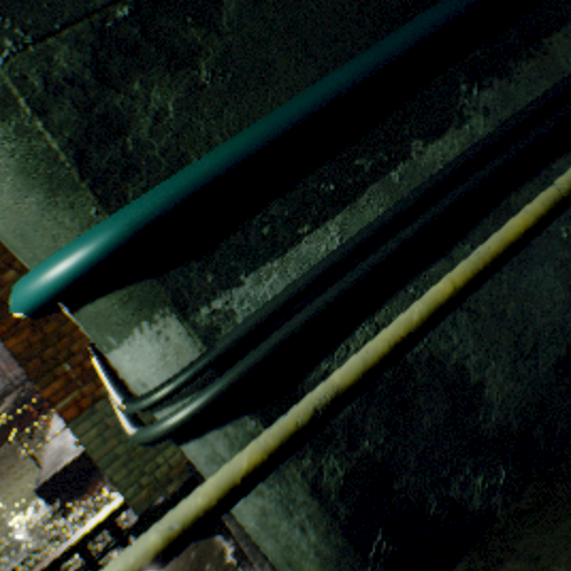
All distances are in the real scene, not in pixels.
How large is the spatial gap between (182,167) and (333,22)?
0.75 m

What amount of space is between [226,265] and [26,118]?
0.76 meters

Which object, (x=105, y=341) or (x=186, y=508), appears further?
(x=105, y=341)

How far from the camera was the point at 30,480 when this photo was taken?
37979 millimetres

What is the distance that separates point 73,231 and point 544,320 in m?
1.73

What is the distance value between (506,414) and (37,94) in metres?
1.97

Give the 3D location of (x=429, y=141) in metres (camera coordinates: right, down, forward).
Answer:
(0.54, -0.55, 2.48)

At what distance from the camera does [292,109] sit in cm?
225

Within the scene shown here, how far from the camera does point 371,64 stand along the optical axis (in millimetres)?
2273

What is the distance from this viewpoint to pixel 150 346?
2317mm

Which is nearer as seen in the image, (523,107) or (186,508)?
(186,508)

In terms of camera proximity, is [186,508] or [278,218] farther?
[278,218]

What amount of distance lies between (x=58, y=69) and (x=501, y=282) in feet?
5.64

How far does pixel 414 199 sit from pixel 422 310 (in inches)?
58.0

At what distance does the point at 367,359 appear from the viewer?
0.99 m

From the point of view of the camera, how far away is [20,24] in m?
2.07

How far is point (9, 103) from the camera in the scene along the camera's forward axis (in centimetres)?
211

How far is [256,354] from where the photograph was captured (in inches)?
90.4

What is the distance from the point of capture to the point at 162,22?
220cm

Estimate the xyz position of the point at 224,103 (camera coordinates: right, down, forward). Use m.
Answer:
(-0.20, -0.63, 2.29)

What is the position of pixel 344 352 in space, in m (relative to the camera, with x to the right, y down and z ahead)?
(0.22, 0.22, 2.45)
